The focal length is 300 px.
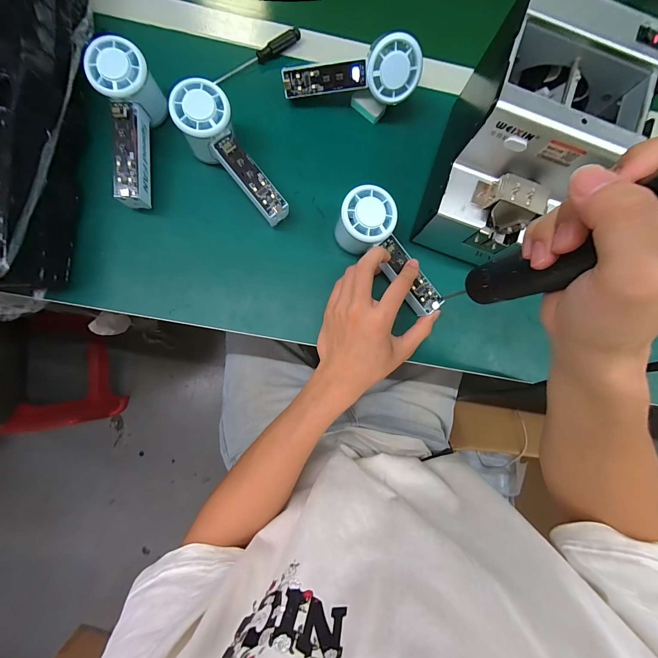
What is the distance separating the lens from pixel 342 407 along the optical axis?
0.32m

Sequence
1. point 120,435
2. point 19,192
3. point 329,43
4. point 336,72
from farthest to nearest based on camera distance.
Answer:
point 120,435
point 329,43
point 336,72
point 19,192

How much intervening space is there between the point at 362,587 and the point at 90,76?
1.720 feet

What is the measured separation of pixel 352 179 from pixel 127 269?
11.42 inches

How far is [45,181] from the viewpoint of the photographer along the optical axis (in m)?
0.30

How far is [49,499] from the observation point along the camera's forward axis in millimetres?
1047

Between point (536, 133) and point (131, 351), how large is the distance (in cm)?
114.5

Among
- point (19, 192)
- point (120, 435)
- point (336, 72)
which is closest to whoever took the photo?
point (19, 192)

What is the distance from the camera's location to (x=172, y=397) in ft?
3.41

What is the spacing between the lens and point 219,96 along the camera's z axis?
305mm

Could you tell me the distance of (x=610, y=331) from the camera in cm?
14.8

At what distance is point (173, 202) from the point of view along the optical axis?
0.36 m

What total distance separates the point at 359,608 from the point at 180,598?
0.15m

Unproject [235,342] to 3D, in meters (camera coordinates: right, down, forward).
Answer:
(-0.179, 0.025, 0.571)

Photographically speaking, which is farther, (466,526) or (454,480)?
(454,480)

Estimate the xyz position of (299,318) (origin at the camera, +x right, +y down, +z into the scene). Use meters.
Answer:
(-0.035, -0.012, 0.351)

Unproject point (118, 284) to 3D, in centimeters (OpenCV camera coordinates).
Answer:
(-24.5, -5.1, 34.8)

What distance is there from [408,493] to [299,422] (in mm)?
166

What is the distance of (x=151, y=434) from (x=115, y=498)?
0.23m

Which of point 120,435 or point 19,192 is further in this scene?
point 120,435

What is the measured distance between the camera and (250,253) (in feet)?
1.15

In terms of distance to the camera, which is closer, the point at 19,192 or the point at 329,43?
the point at 19,192

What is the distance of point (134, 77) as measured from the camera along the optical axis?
30.5 centimetres
